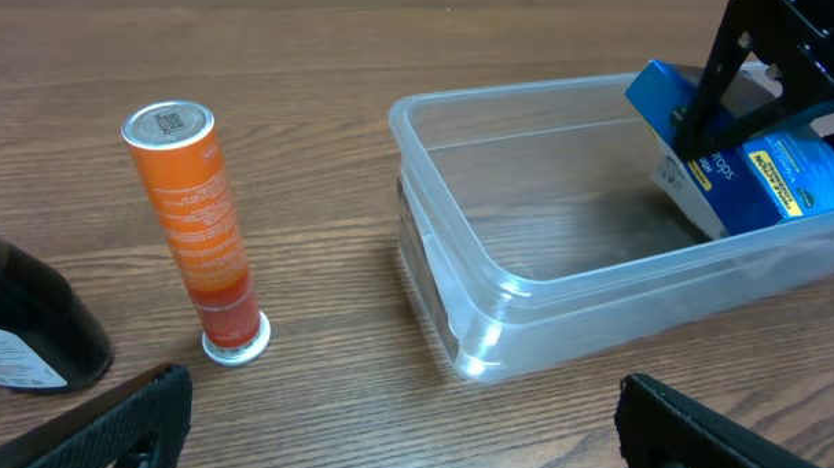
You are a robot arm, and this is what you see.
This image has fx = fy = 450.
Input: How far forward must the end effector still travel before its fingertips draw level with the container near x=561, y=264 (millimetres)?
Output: 185 mm
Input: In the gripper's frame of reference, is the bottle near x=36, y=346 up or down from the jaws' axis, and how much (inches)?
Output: down: 1.9 in
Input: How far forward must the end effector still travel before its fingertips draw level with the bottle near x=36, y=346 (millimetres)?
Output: 70 mm
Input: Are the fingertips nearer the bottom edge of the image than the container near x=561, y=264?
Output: yes
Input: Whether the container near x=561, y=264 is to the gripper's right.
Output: yes
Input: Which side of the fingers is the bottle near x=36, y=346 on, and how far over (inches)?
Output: left: 5.9 in
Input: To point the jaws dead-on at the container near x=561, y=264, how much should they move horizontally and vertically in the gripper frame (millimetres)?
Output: right: 104 mm, down: 77 mm
